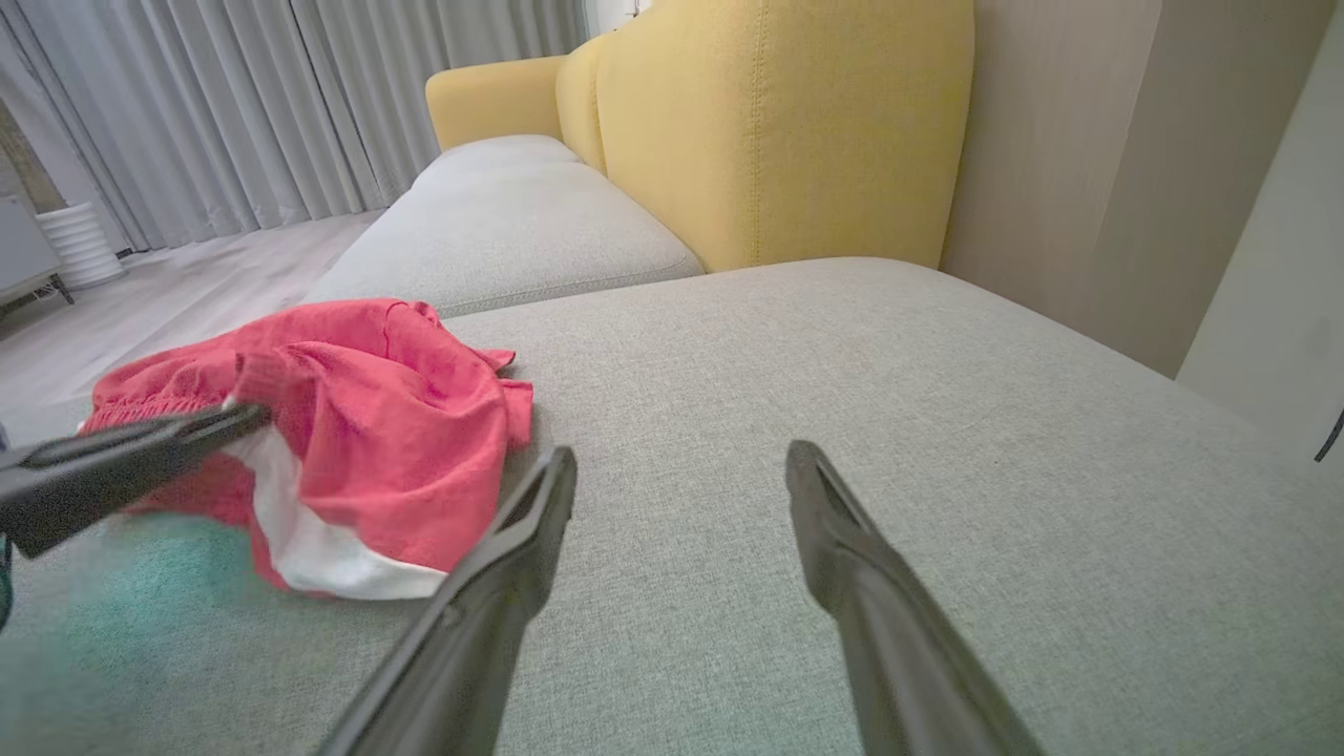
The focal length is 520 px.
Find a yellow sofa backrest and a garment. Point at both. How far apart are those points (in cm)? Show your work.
Yellow sofa backrest: at (762, 111), depth ≈ 57.5 cm
Garment: at (357, 486), depth ≈ 22.2 cm
Offset in the image plane ≈ 44.2 cm
Depth offset = 57.5 - 22.2 = 35.3 cm
Total distance = √(offset in the image plane² + depth offset²) = √(44.2² + 35.3²) = 56.6 cm
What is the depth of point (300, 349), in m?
0.244
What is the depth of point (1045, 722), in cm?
17.0
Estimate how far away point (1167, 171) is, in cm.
51.9
